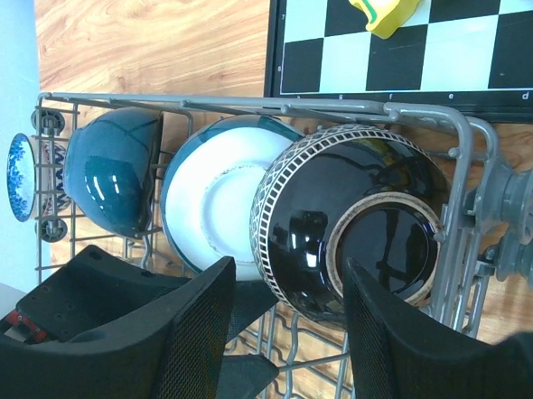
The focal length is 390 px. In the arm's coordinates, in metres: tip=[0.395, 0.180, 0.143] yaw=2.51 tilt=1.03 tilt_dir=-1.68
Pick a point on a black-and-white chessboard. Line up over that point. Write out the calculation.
Black-and-white chessboard: at (518, 60)
Spot straight below the gripper: (319, 259)
Offset right in the picture ≈ 0.058 m
Offset up in the picture ≈ 0.091 m
Picture right, in the arm's axes = (cos(yaw), sin(yaw)) = (cos(2.51), sin(2.51)) = (-0.807, 0.590)
Picture up, in the arm's axes = (-sin(yaw), cos(yaw)) = (-0.590, -0.807)
Move = offset right × picture right + offset up × picture up = 0.058 × (-0.807, 0.590) + 0.091 × (-0.590, -0.807) = (-0.100, -0.039) m
Goal = tip + move = (0.395, 0.180) + (-0.100, -0.039) = (0.295, 0.141) m
Distance to move = √((-0.100)² + (-0.039)²) = 0.107 m
Lined up before moving (within 0.02 m)? 0.107 ≥ 0.02, so no
